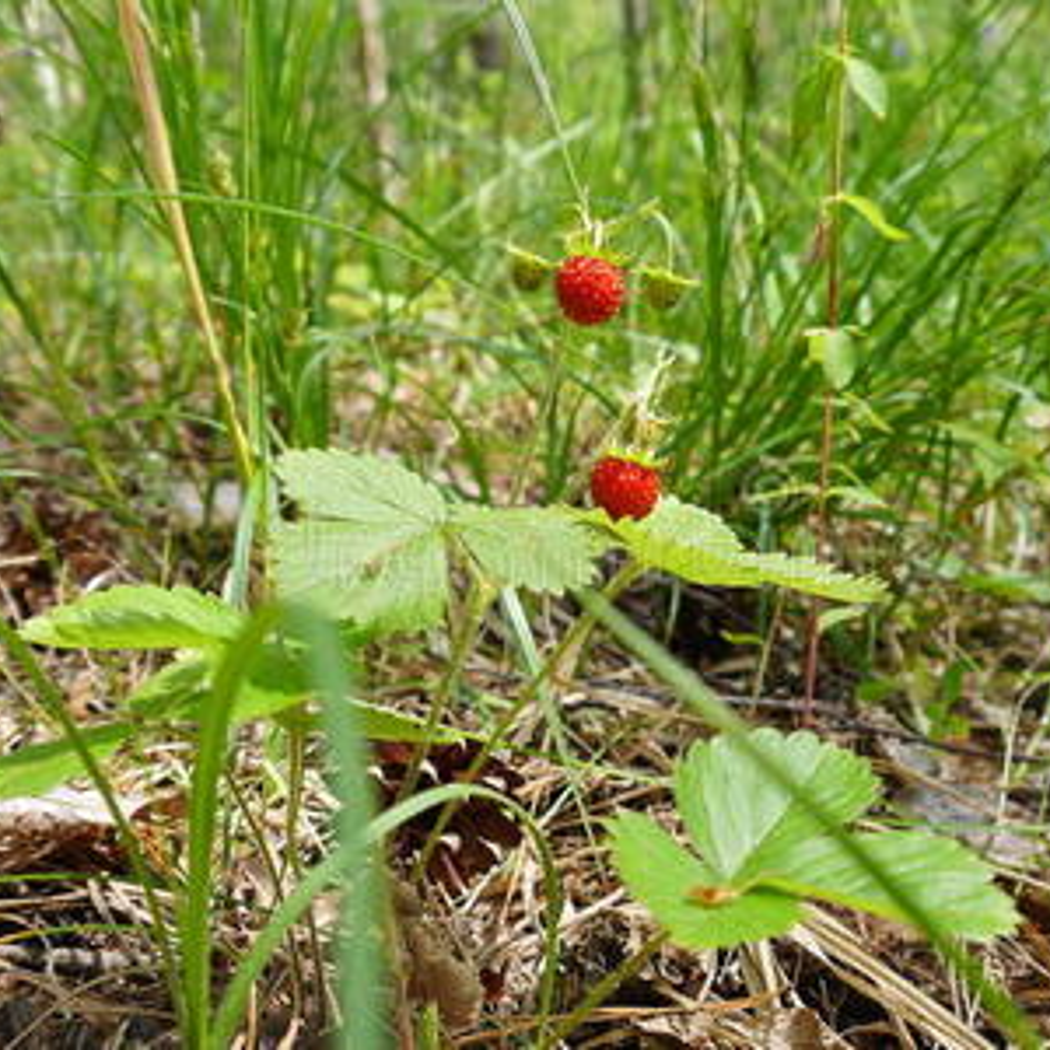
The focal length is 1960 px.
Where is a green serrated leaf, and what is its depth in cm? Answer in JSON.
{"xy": [726, 554], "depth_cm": 35.3}
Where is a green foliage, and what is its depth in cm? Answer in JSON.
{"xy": [789, 848], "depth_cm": 33.5}
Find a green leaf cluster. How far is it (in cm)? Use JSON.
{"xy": [432, 533], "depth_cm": 34.5}
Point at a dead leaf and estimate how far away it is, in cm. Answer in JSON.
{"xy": [29, 834], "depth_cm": 43.1}
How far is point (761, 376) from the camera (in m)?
0.537
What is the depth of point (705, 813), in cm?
34.9
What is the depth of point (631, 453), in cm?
35.9
